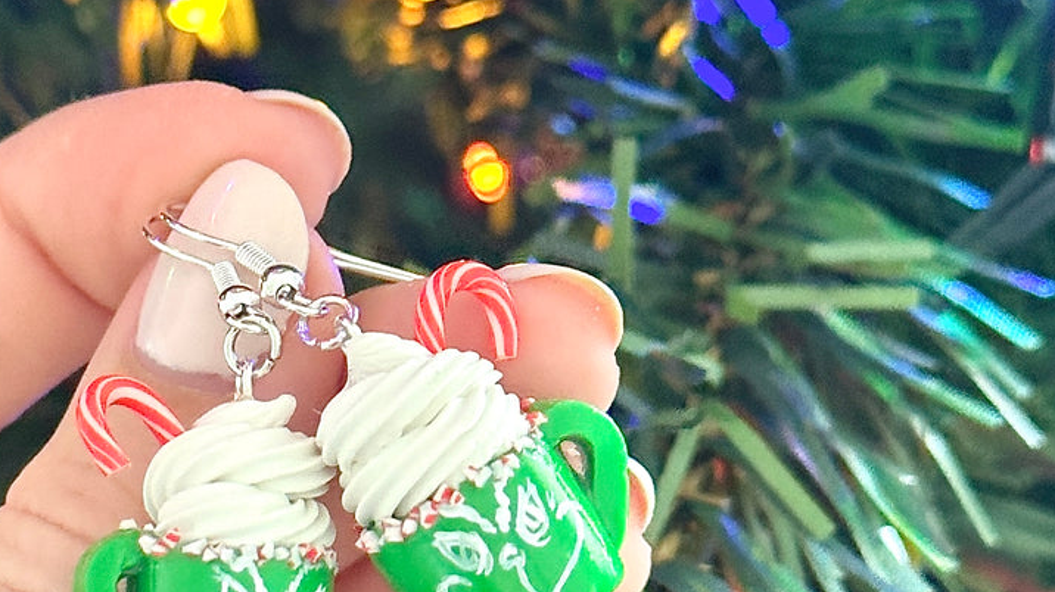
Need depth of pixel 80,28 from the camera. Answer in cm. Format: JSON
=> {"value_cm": 18.4}
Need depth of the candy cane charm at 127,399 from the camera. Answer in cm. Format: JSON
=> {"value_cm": 15.1}
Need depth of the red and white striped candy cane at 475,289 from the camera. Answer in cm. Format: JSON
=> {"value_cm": 15.7}
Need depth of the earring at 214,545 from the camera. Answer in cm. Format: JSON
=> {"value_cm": 14.7}
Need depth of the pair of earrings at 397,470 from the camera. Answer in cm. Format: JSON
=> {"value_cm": 15.0}
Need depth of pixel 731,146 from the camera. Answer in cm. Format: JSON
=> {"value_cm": 17.6}
